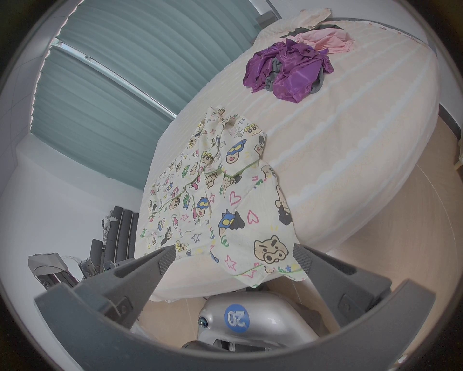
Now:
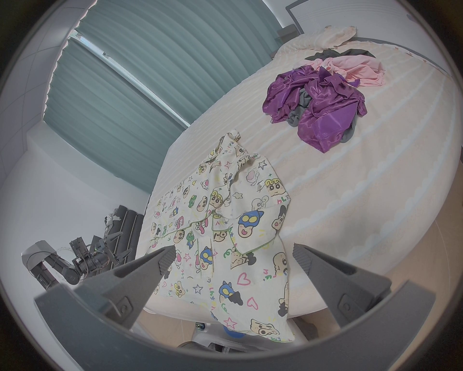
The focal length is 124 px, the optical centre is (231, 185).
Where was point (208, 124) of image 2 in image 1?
[195, 109]
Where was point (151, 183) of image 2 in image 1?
[143, 179]
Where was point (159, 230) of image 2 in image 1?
[155, 205]
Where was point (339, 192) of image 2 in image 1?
[313, 125]
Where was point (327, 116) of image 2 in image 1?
[295, 73]
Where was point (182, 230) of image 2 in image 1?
[177, 198]
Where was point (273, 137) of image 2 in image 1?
[254, 102]
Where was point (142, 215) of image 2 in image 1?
[138, 212]
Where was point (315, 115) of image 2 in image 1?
[286, 76]
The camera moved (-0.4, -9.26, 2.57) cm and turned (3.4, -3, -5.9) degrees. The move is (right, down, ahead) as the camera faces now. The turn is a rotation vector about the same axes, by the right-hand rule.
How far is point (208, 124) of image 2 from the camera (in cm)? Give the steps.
In image 1: (195, 109)
Lens distortion: too large to triangulate
Estimated depth: about 78.6 cm
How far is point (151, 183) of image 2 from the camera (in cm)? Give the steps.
In image 1: (143, 179)
Lens distortion: too large to triangulate
Estimated depth: about 219.8 cm
